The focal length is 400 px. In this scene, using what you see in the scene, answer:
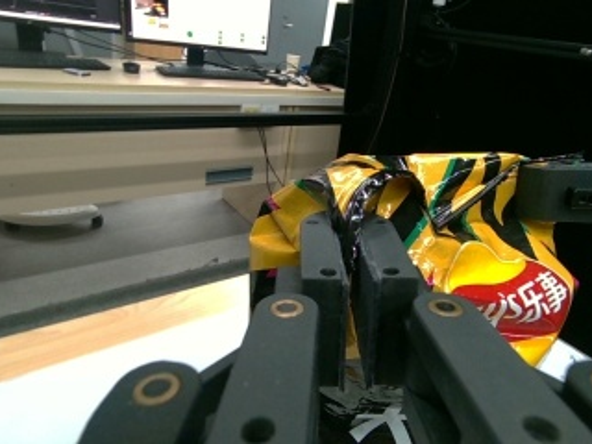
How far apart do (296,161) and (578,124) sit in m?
1.07

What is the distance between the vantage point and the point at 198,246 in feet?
6.07

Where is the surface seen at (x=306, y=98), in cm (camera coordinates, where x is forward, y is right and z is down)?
(166.6, 4.2, -51.0)

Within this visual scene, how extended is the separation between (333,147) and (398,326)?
1.86m

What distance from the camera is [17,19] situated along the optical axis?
140.8cm

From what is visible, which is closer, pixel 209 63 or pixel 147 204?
pixel 209 63

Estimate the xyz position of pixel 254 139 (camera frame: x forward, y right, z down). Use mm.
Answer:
(1661, -171, -339)

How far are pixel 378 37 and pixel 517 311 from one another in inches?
56.15

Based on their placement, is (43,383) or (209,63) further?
(209,63)

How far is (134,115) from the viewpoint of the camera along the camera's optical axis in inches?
43.05

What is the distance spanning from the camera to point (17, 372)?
440 millimetres

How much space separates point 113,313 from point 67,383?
0.438 ft

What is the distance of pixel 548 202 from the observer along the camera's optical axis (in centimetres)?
16.4

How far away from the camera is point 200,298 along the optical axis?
0.60m

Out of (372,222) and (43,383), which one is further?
(43,383)

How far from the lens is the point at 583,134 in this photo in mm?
1082

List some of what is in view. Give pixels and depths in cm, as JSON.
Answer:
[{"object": "chip bag", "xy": [515, 296], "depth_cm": 12.7}]

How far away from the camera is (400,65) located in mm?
1415
